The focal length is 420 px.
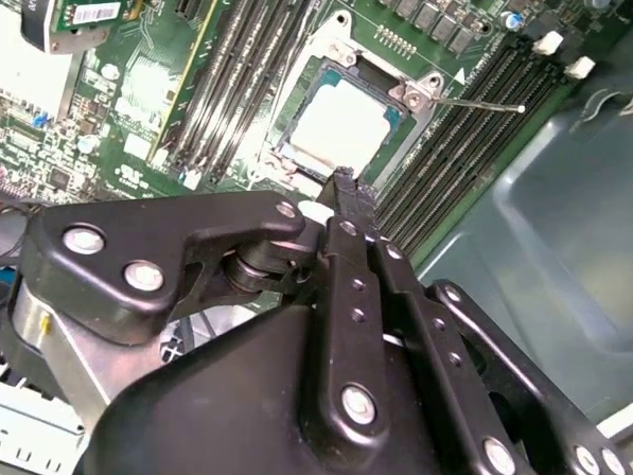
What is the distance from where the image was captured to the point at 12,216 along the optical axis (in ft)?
0.903

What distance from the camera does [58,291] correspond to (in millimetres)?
65

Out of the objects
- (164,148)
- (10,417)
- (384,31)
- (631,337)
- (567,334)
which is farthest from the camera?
(10,417)

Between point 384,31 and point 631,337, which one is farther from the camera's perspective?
point 384,31

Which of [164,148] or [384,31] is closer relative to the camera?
[384,31]

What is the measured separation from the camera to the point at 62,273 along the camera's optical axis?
2.48 inches

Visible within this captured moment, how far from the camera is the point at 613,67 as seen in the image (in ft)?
0.646

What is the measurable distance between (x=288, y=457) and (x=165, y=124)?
0.589 feet

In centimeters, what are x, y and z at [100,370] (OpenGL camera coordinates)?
(-3.3, -2.0, -6.3)

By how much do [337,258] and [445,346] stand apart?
0.101 feet

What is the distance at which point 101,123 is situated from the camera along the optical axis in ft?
0.765

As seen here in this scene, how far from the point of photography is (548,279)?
0.574 ft

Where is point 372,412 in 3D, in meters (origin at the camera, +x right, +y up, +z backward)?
(0.008, -0.026, -0.062)

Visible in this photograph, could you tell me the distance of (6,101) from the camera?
229 millimetres

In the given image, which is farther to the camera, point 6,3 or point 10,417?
point 10,417

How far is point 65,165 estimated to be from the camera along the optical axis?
24.8 cm

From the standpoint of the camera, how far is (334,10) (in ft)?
0.652

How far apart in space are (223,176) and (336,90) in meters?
0.083

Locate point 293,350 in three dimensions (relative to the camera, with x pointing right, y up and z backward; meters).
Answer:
(-0.004, -0.020, -0.076)

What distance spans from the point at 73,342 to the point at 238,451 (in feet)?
0.103

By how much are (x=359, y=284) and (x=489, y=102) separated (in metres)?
0.164

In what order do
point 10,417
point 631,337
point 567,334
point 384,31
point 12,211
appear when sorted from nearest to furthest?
point 631,337
point 567,334
point 384,31
point 10,417
point 12,211

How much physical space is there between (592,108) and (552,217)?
56 millimetres
